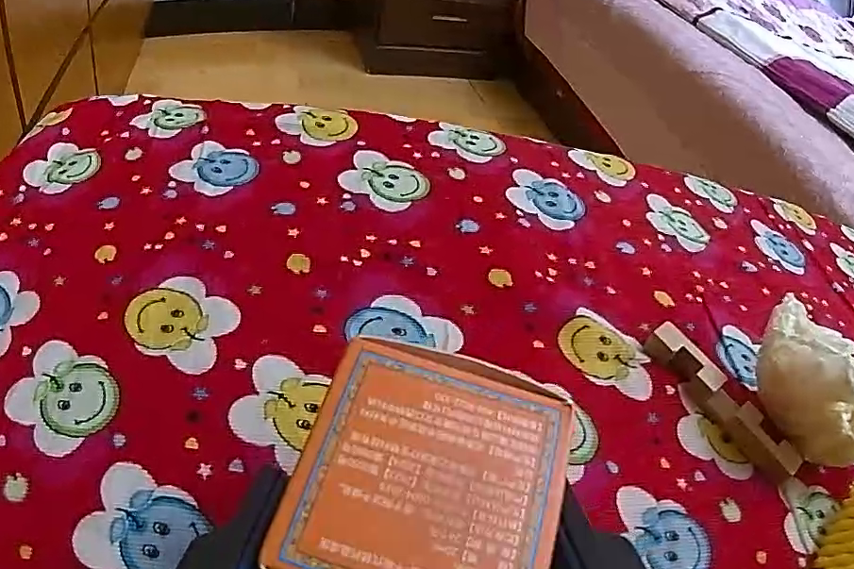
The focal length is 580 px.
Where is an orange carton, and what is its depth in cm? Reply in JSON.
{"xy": [424, 494], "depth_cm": 9.0}
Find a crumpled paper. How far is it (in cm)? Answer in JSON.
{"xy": [825, 386], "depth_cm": 15.7}
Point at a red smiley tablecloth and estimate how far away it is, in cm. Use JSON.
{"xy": [141, 240], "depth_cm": 19.8}
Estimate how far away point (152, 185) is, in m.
0.219
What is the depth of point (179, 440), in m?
0.151
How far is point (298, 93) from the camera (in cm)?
139.0
